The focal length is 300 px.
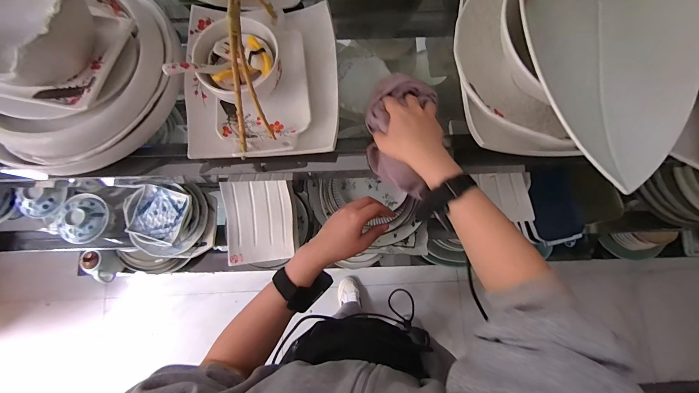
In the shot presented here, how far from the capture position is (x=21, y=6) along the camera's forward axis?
40.4 centimetres

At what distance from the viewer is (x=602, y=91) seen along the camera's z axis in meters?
0.349

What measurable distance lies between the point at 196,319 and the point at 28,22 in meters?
1.679

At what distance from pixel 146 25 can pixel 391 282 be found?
1.254 meters

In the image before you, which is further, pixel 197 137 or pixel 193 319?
pixel 193 319

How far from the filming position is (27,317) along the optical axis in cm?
144.7

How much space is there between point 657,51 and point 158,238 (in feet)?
3.106

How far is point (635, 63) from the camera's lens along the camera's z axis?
0.354 metres

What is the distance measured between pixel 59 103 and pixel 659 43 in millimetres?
764

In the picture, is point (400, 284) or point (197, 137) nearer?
point (197, 137)

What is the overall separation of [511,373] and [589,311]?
1847 mm

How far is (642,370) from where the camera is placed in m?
1.370

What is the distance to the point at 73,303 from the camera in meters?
1.485

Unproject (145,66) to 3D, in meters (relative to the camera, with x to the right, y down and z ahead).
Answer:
(-0.283, -0.180, 0.412)

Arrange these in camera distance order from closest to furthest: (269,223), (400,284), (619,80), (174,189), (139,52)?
(619,80), (139,52), (269,223), (174,189), (400,284)

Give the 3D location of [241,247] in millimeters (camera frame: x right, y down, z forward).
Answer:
(-236, 111, 650)

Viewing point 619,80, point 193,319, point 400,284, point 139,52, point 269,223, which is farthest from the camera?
point 193,319

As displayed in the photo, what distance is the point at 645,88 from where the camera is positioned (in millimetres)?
345

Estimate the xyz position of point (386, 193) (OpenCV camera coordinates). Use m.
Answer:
(0.079, -0.007, 0.641)

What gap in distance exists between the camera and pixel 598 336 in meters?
0.232

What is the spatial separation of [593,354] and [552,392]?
4.4 cm

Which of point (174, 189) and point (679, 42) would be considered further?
point (174, 189)

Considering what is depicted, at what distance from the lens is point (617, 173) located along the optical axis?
0.305m
